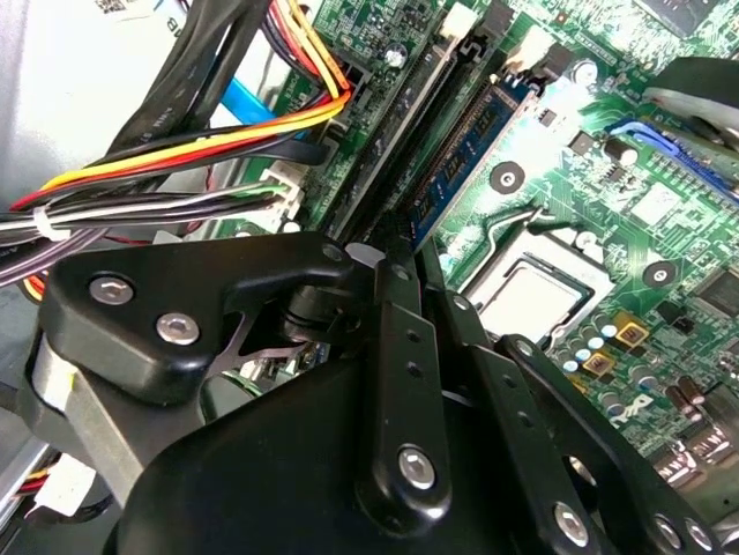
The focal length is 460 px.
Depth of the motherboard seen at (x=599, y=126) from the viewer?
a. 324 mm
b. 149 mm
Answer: b. 149 mm
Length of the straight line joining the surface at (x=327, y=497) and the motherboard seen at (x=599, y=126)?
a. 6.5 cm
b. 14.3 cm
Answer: b. 14.3 cm
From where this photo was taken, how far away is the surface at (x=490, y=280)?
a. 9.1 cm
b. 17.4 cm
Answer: b. 17.4 cm
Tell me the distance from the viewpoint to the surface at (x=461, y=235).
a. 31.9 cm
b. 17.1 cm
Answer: b. 17.1 cm
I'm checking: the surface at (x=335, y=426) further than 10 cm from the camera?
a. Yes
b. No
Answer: b. No
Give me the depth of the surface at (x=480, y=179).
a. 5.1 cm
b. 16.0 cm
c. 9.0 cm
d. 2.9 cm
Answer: b. 16.0 cm
